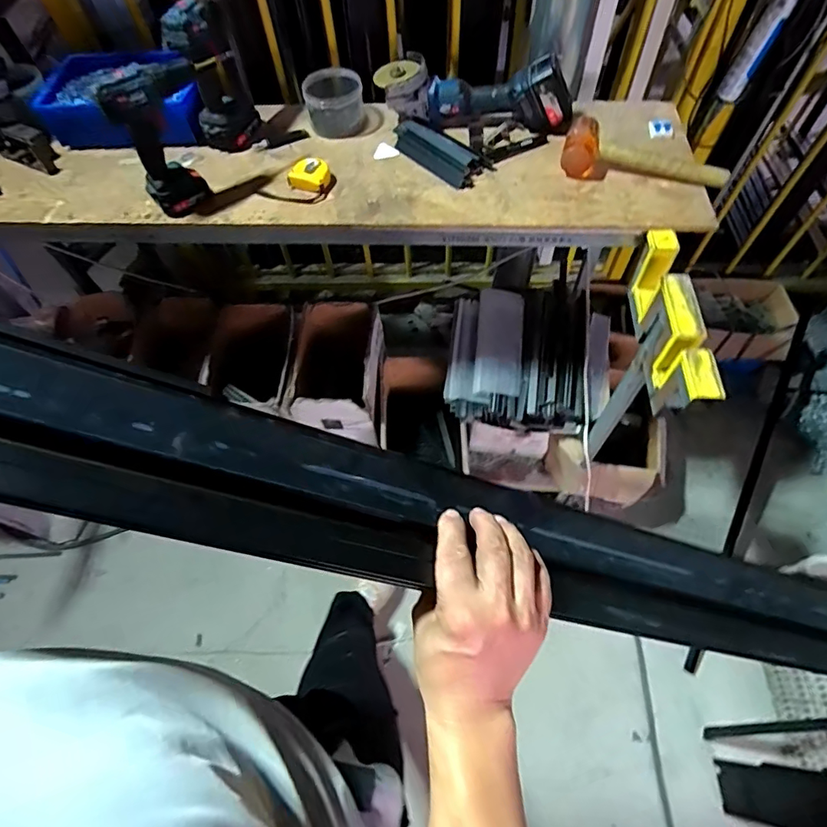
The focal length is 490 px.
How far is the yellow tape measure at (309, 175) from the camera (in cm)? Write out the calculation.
Edges: (286, 175), (332, 176)
Actual size ~ 8.6 cm
Size in pixels = sqrt((332 - 286)**2 + (176 - 175)**2) = 46 px
Distance from the camera = focal length * actual size / size in pixels = 490 * 8.6 / 46 = 91.6 cm
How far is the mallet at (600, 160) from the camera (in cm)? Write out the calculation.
Edges: (570, 126), (725, 186)
Actual size ~ 30.2 cm
Size in pixels = sqrt((725 - 570)**2 + (186 - 126)**2) = 166 px
Distance from the camera = focal length * actual size / size in pixels = 490 * 30.2 / 166 = 89.1 cm
